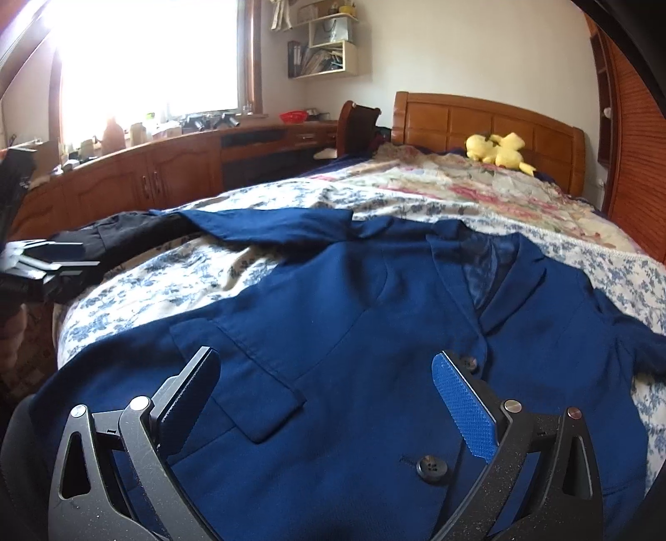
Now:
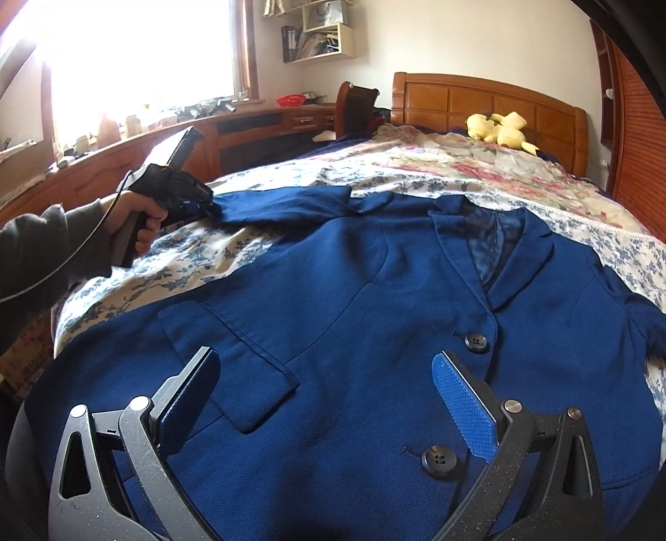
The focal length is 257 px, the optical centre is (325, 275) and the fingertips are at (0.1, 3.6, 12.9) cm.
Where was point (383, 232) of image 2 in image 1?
[383, 257]
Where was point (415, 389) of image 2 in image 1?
[411, 406]
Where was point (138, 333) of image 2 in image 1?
[150, 347]
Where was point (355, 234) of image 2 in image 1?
[357, 259]
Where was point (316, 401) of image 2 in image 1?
[321, 416]
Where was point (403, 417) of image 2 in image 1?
[400, 430]
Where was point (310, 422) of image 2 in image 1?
[317, 435]
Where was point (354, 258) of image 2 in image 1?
[355, 283]
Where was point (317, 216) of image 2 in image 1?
[320, 239]
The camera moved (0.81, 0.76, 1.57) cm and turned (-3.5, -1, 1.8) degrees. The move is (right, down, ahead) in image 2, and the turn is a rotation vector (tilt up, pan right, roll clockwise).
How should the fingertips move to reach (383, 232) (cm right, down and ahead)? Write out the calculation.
Match in image 1: (383, 257)
Lens distortion: small
Without the rotation = (383, 257) rotated by (3.5, 1, -1.8) degrees = (387, 239)
Parallax in y = 239 - 232 = 7 px, too small to triangulate
Estimated depth ≈ 32.9 cm
Right of the camera ≈ 7.6 cm
Down from the camera ≈ -5.8 cm
From the fingertips = (right, down, depth) - fingertips = (7.6, -5.8, 32.9) - (0.1, 3.6, 12.9) = (7.5, -9.4, 20.0) cm
If I closed now, would that point be between the fingertips? no
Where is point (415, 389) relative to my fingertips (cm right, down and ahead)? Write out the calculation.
Match in image 1: (411, 406)
Lens distortion: too large to triangulate
Estimated depth ≈ 13.7 cm
Right of the camera ≈ 5.4 cm
Down from the camera ≈ 6.9 cm
From the fingertips = (right, down, depth) - fingertips = (5.4, 6.9, 13.7) - (0.1, 3.6, 12.9) = (5.3, 3.3, 0.8) cm
If I closed now, would that point be between the fingertips? no
